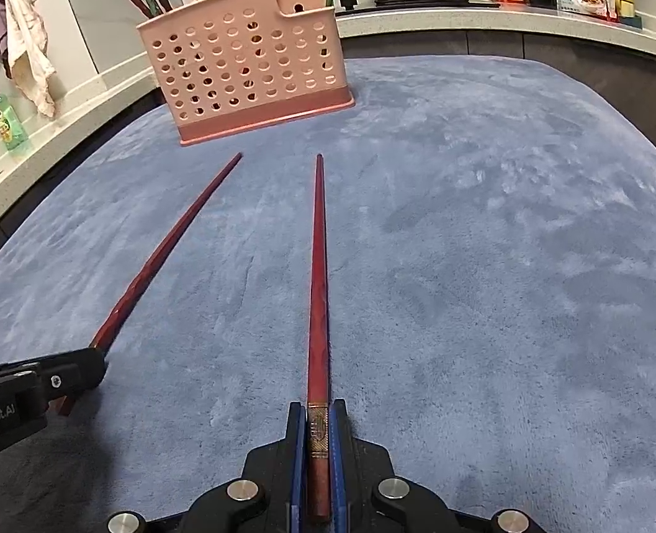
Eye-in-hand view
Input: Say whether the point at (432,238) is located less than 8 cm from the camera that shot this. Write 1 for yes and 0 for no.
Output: 0
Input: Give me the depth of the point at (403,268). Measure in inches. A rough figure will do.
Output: Roughly 7 in.
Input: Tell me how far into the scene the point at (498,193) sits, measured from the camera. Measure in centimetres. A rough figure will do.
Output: Looks like 21 cm.
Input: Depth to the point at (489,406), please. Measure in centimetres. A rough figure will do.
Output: It's 12 cm away.
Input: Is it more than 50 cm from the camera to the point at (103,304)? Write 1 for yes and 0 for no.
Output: 0
